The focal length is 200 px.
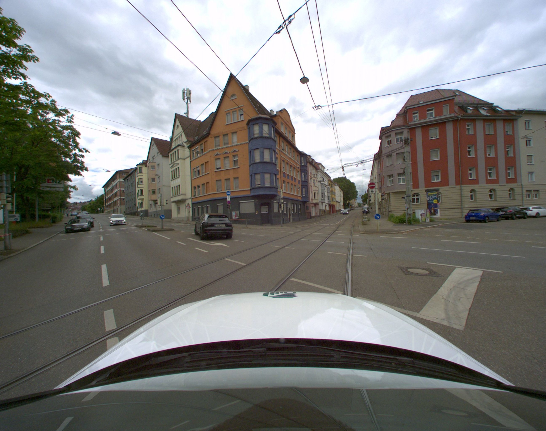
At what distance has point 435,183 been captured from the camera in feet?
103

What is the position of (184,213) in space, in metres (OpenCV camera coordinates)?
(-17.66, -0.20, 39.07)

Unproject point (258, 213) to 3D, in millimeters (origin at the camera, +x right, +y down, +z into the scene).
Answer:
(-2590, -141, 28557)

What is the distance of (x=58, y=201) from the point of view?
35.4m

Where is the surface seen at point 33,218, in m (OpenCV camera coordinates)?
(-33.67, 0.52, 28.23)

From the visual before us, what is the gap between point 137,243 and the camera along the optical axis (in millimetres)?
12041

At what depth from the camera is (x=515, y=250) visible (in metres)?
7.81

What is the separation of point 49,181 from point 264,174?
27983mm

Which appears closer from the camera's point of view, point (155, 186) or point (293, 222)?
point (293, 222)

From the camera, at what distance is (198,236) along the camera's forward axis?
14822mm

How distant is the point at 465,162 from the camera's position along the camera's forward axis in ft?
98.5

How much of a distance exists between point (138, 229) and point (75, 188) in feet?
208

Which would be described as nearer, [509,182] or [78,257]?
[78,257]

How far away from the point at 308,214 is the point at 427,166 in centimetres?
2571

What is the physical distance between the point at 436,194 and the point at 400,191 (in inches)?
223

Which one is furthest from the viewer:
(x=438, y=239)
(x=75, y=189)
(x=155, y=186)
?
(x=75, y=189)

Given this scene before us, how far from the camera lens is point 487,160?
30512 millimetres

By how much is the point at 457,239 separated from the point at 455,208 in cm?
2594

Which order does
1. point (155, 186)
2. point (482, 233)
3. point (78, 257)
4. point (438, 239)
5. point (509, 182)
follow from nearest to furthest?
1. point (78, 257)
2. point (438, 239)
3. point (482, 233)
4. point (509, 182)
5. point (155, 186)

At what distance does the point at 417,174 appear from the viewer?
32280 millimetres

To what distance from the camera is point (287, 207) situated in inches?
1383

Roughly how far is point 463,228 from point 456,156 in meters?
20.4
